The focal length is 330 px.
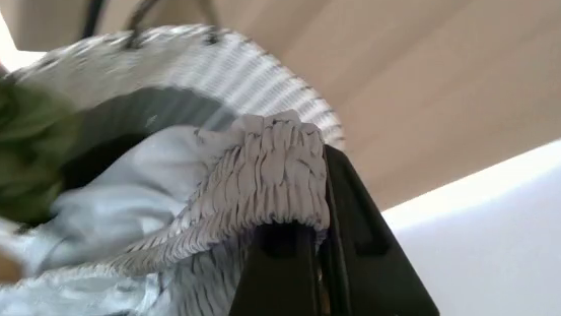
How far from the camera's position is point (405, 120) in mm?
702

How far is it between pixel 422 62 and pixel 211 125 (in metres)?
0.435

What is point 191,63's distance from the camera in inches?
21.62

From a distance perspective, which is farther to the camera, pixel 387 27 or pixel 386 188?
pixel 386 188

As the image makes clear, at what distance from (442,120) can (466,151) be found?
0.115 metres

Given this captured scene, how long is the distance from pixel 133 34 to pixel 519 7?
55.7cm

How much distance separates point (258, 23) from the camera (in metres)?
0.600

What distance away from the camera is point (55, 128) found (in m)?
0.296

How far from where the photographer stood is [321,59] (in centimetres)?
63.4

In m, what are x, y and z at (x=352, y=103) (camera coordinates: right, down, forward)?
(0.155, -0.117, 0.698)

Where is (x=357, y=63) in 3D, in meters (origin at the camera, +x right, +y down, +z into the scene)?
(0.148, -0.179, 0.623)

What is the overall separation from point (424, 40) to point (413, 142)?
0.257 m

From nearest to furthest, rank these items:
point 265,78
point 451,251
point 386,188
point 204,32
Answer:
1. point 204,32
2. point 265,78
3. point 451,251
4. point 386,188

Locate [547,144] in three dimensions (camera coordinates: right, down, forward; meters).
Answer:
(0.554, -0.027, 0.658)

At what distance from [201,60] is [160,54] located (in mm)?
83

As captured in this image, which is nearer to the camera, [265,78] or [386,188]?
[265,78]

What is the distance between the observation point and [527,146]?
67.4 centimetres

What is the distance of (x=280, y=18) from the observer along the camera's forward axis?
58.5 centimetres

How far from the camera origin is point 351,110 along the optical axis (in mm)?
712

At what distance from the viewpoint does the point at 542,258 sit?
586 mm

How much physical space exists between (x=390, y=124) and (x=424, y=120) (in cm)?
7.1

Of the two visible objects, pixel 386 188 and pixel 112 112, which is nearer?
pixel 112 112

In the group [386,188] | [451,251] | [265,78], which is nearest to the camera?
[265,78]
